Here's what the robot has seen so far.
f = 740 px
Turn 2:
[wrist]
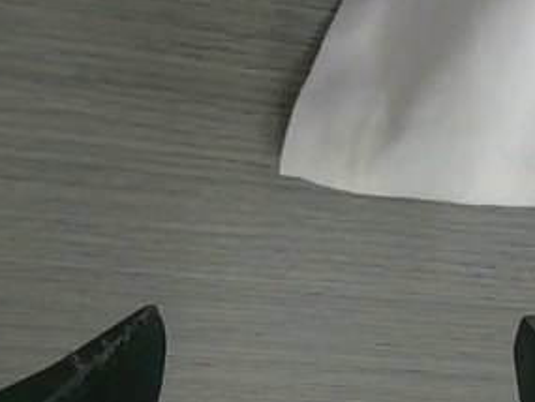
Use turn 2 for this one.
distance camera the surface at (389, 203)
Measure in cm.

22.9 cm

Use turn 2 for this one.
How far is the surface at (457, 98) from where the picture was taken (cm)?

19.4 cm

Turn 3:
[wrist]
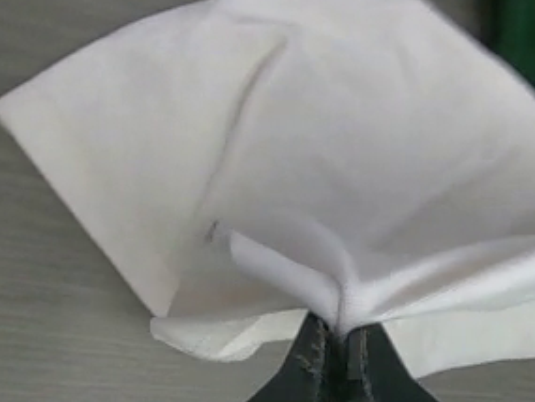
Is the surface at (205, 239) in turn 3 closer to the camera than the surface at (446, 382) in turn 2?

no

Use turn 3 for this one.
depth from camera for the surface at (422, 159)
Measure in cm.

47.8 cm

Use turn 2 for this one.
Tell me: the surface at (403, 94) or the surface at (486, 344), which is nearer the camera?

the surface at (403, 94)

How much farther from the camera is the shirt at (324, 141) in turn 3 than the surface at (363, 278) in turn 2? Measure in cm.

21.9 cm

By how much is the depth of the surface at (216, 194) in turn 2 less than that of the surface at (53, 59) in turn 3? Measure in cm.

19.0 cm

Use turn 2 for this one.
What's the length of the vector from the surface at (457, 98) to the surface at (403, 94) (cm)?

2.0 cm

